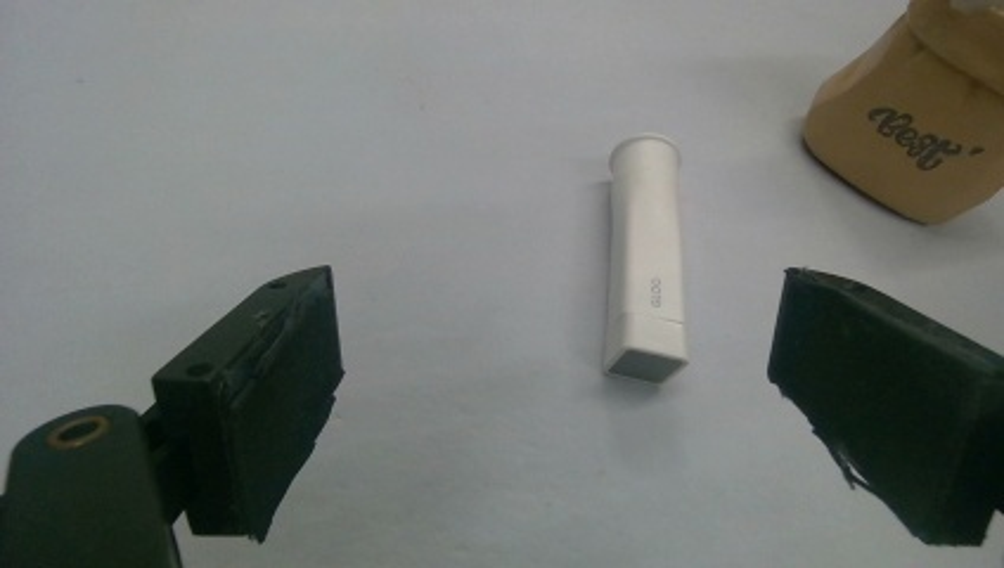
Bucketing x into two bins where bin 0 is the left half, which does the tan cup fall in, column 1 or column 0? column 1
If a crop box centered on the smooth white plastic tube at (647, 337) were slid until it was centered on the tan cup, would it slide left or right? right
